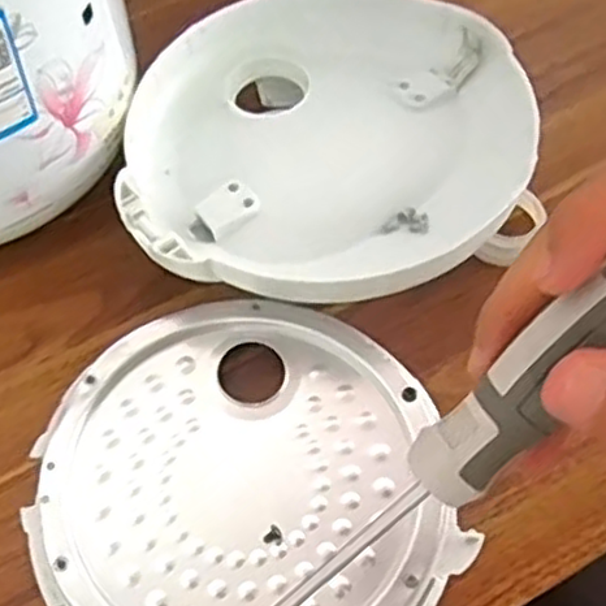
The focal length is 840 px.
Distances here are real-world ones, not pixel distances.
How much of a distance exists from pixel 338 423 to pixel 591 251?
22.4 centimetres

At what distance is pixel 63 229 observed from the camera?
46.6 centimetres

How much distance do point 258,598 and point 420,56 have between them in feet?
1.010

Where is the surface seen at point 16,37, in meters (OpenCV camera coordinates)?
(-0.116, -0.107, 0.353)

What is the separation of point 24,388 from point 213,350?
99 millimetres

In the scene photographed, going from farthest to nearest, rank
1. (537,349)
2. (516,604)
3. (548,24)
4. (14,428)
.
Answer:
1. (548,24)
2. (14,428)
3. (516,604)
4. (537,349)

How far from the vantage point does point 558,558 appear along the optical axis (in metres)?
0.384

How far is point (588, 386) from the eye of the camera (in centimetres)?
19.2

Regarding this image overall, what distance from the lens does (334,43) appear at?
1.616 feet

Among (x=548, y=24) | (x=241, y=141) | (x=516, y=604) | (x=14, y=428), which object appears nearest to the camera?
(x=516, y=604)

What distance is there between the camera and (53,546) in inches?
14.47

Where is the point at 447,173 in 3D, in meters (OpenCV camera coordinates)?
(0.076, -0.067, 0.449)

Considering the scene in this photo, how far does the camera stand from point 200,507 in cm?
38.4

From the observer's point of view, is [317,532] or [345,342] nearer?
[317,532]

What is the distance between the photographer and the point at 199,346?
420 millimetres

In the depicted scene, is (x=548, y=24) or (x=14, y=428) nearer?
(x=14, y=428)

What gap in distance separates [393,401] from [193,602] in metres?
0.134

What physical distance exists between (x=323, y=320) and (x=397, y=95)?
0.456 ft

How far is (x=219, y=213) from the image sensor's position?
43.4 centimetres

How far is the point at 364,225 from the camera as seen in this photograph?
0.442 m

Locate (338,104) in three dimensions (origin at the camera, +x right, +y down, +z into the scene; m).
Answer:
(0.020, -0.109, 0.478)

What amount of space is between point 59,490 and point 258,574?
0.324 feet

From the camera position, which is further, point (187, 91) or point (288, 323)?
point (187, 91)
